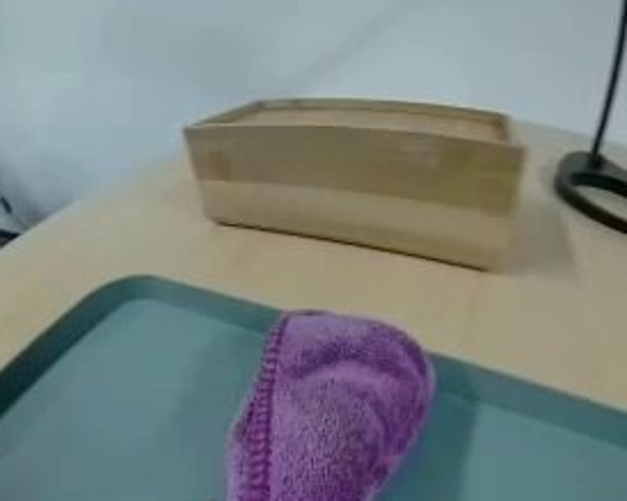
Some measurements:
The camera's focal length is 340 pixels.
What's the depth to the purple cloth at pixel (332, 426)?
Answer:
7.9 cm from the camera.
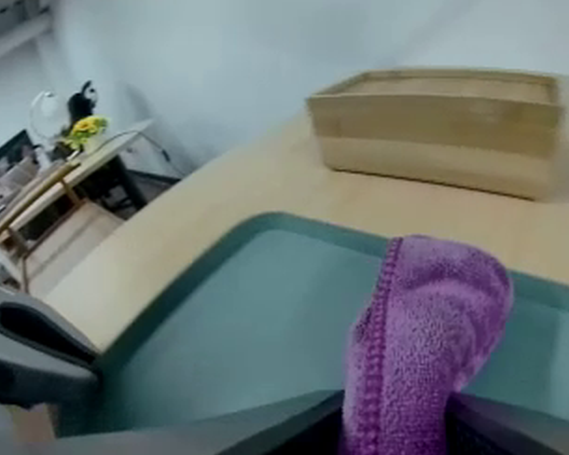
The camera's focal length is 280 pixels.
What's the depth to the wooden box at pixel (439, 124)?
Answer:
18.7 cm from the camera.
